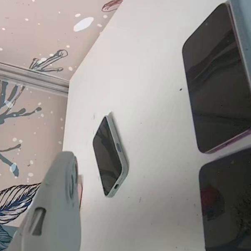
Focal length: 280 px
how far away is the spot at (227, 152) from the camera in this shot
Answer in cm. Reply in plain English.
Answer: The spot at (227, 152) appears at a camera distance of 32.0 centimeters.
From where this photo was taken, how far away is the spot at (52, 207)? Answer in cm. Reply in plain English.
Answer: From the lens, the spot at (52, 207) is about 12.4 centimeters away.
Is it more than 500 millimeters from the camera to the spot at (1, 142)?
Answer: Yep.
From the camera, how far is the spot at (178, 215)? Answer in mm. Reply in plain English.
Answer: Along the camera's viewing axis, the spot at (178, 215) is 354 millimeters out.
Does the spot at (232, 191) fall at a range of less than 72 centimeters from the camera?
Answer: Yep.
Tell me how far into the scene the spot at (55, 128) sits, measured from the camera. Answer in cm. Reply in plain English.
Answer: Relative to the camera, the spot at (55, 128) sits at a depth of 93.6 centimeters.
